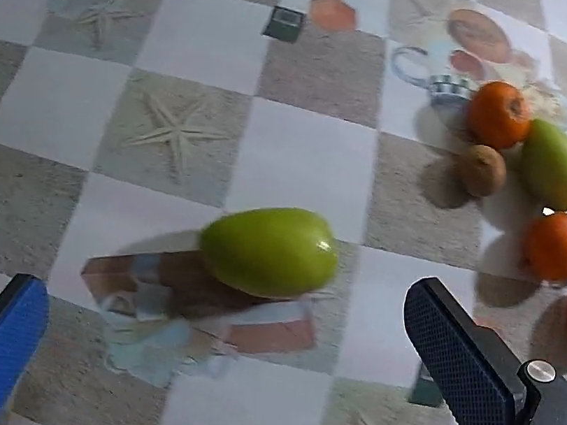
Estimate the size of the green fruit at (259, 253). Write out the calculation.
True span: about 5.3 cm
Endpoints: (203, 253), (336, 253)
Span in the image = 336 - 203 = 133 px
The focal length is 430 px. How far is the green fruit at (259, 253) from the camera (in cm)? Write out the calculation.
Distance from the camera = focal length * true span / span in the image = 430 * 5.3 / 133 = 17.1 cm
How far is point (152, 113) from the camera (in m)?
0.22
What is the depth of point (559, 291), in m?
0.18
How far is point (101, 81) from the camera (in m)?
0.22
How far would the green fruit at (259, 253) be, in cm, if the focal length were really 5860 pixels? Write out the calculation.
Distance from the camera = focal length * true span / span in the image = 5860 * 5.3 / 133 = 233.5 cm
